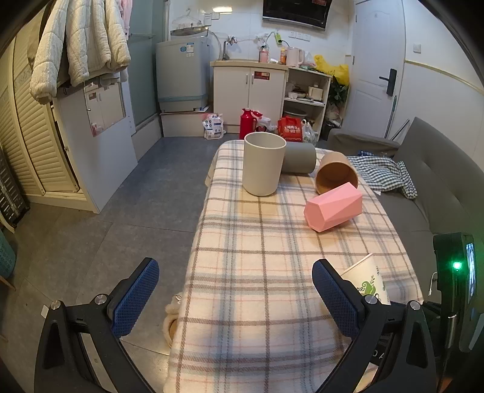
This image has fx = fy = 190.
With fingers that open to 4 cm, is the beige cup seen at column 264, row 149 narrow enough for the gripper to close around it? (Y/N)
N.
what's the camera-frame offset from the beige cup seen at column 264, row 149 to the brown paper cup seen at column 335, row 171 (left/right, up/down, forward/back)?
16.8 cm right; 1.2 cm down; 7.7 cm forward.
